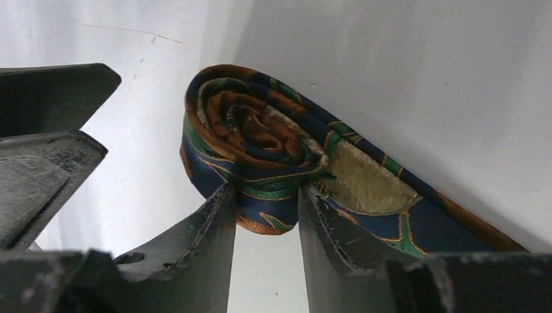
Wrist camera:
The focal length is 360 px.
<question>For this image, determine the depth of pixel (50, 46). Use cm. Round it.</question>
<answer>roughly 32 cm</answer>
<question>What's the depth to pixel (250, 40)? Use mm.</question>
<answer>roughly 178 mm</answer>
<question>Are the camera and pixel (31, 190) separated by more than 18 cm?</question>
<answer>no</answer>
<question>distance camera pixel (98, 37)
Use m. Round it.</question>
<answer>roughly 0.26 m</answer>
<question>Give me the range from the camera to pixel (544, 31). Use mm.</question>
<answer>roughly 109 mm</answer>
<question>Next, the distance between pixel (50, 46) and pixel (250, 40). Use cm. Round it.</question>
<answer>roughly 24 cm</answer>
